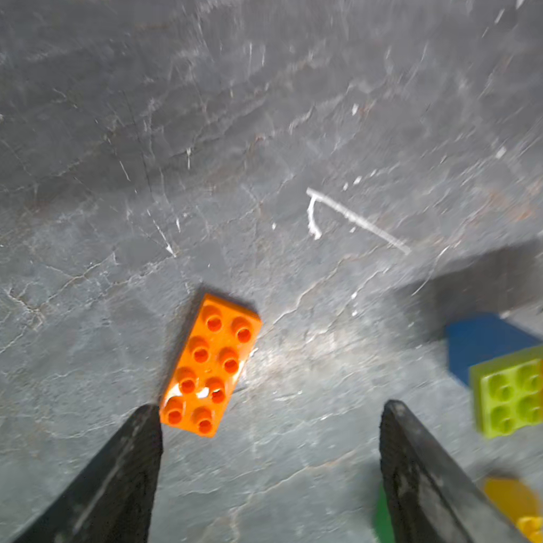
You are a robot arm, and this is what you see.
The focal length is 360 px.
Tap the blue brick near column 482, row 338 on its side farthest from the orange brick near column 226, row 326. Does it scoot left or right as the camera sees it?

left

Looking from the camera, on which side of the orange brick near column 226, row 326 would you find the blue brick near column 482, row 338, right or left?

right

